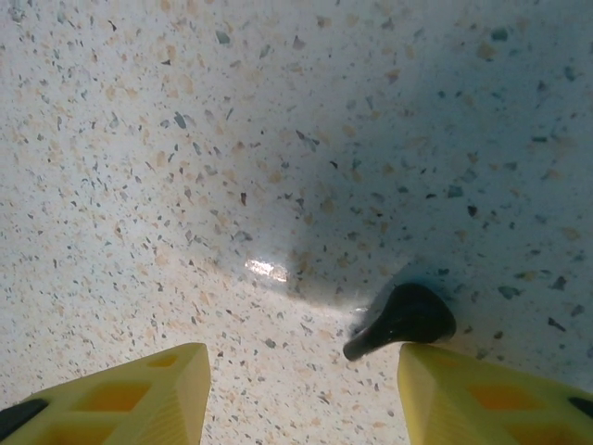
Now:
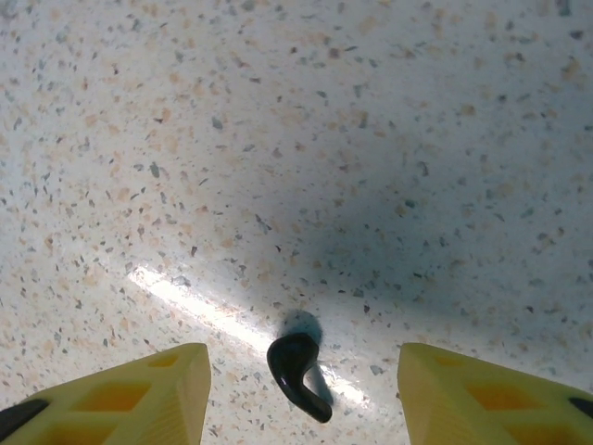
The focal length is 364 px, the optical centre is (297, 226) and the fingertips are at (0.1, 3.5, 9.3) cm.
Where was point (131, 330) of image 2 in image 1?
[211, 303]
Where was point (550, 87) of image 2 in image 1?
out of view
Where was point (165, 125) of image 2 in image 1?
[174, 65]
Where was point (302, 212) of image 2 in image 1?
[350, 107]
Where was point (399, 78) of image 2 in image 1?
out of view
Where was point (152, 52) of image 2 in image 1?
out of view
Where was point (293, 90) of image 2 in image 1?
out of view
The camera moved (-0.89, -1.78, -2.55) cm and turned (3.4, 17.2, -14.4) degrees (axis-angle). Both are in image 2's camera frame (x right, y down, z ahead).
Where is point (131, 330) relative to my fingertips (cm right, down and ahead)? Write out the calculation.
Match in image 1: (211, 303)
Lens distortion: small
Corrected for the turn = (211, 303) rotated by (-3.4, -17.2, 14.4) degrees = (58, 295)
Disparity in x = 58 - 131 = -73 px
Pixels from centre = 58 - 297 = -239 px
Depth = (focal length * move right - pixels from centre * move ahead) / disparity = (364 * (-0.89) - (-239) * (-2.55)) / (-73) = (-323.96 - 609.45) / (-73) = -933.41 / (-73) = 12.8 cm
Right of the camera = (x - centre x) * depth / focal length = (131 - 297) * 12.8 / 364 = -5.8 cm
Down from the camera = (y - centre y) * depth / focal length = (330 - 226) * 12.8 / 364 = 3.7 cm
Offset = (right, down, depth) - fingertips = (-5.8, 3.7, 12.8) - (0.1, 3.5, 9.3) = (-5.9, 0.2, 3.5) cm
If I closed now, would that point be between the fingertips? no
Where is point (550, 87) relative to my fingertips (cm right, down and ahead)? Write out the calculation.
Match in image 1: out of view, so can't triangulate
Depth ~ 9.5 cm
Right of the camera = (x - centre x) * depth / focal length = (550 - 297) * 9.5 / 364 = 6.6 cm
Down from the camera = (y - centre y) * depth / focal length = (87 - 226) * 9.5 / 364 = -3.6 cm
Offset = (right, down, depth) - fingertips = (6.6, -3.6, 9.5) - (0.1, 3.5, 9.3) = (6.5, -7.1, 0.2) cm
If I closed now, would that point be between the fingertips? no
